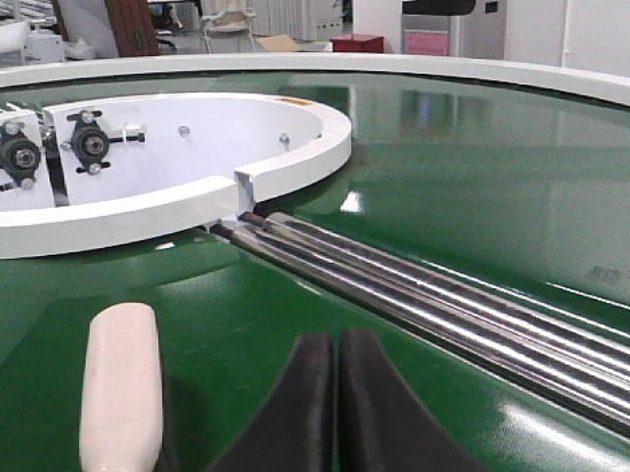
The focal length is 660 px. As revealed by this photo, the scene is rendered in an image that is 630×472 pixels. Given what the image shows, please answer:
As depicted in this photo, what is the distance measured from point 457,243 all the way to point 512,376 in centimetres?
21.0

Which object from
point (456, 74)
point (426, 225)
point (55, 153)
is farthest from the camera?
point (456, 74)

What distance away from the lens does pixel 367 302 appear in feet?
1.706

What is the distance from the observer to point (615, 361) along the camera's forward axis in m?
0.434

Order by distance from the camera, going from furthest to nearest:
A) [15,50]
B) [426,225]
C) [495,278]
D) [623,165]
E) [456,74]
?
[15,50]
[456,74]
[623,165]
[426,225]
[495,278]

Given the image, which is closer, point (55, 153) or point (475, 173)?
point (475, 173)

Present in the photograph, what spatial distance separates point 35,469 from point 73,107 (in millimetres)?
841

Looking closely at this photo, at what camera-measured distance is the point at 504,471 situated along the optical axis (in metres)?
0.347

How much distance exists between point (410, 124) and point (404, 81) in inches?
15.84

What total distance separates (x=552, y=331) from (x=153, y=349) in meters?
0.274

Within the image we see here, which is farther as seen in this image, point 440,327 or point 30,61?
point 30,61

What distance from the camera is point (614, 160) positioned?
82.9 cm

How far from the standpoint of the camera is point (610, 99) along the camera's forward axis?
1.132 meters

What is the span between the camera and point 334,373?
105 millimetres

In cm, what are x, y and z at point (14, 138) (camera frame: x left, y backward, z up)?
(45.5, -102.2, 14.8)

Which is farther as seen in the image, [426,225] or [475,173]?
[475,173]

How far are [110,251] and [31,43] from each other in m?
1.529

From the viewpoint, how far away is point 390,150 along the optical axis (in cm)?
91.8

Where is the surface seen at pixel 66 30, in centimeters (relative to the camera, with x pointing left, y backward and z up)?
(85.0, -229.3, 70.7)

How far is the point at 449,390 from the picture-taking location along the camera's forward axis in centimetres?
41.2

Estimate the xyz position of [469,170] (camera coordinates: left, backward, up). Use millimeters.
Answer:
(-193, -819, 81)

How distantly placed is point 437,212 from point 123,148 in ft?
2.118

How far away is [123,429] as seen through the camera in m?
0.300
